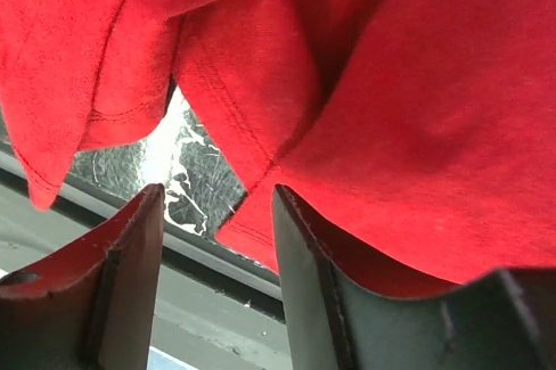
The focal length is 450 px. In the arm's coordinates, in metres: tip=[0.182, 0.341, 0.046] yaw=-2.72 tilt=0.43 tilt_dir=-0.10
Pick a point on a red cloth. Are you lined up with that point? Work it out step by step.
Red cloth: pixel (366, 24)
Spot straight below the gripper: (242, 151)
Gap right in the picture ≈ 0.035 m
Gap up in the picture ≈ 0.054 m
Picture right, in the arm's axes = (cos(yaw), sin(yaw)) = (cos(-2.72), sin(-2.72)) = (-0.912, -0.409)
Picture up, in the arm's axes = (-sin(yaw), cos(yaw)) = (0.409, -0.912)
Move = gap right × picture right + gap up × picture up = 0.035 × (-0.912, -0.409) + 0.054 × (0.409, -0.912) = (-0.010, -0.064) m
New position = tip + move = (0.182, 0.341) + (-0.010, -0.064) = (0.172, 0.277) m
Distance to move = √((-0.010)² + (-0.064)²) = 0.065 m
Lined up (within 0.02 m)? 0.065 ≥ 0.02, so no
